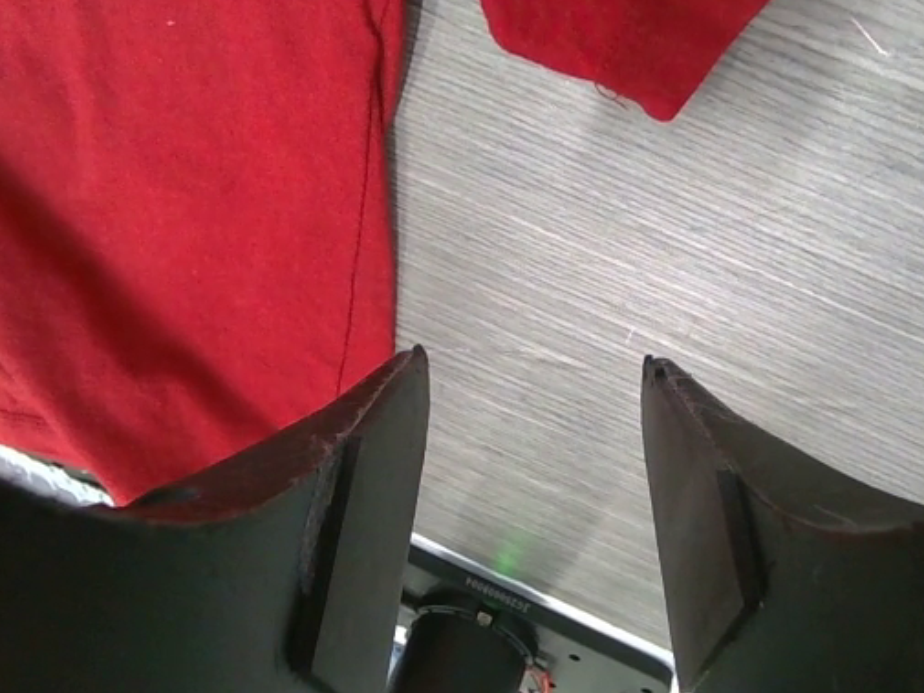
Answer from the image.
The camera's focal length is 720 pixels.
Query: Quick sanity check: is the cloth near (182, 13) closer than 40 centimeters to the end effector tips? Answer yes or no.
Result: yes
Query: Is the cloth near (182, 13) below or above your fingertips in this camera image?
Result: above
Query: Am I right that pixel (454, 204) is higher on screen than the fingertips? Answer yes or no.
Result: yes
